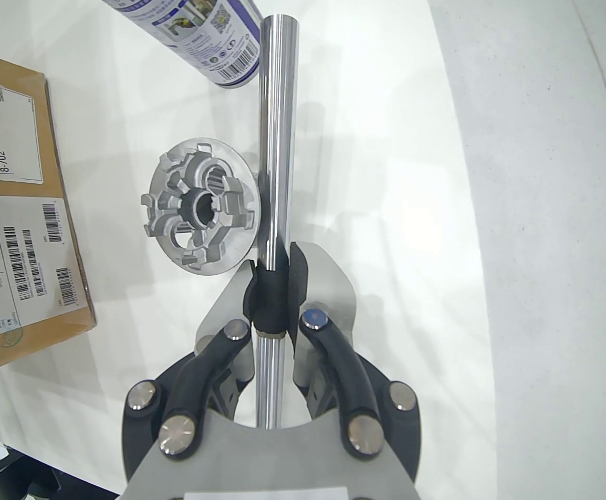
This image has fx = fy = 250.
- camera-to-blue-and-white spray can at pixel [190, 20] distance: 9.5 cm
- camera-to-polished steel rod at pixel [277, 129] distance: 10.6 cm
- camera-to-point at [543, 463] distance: 14.2 cm
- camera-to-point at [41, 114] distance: 19.1 cm
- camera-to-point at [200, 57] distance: 11.5 cm
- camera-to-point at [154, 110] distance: 17.1 cm
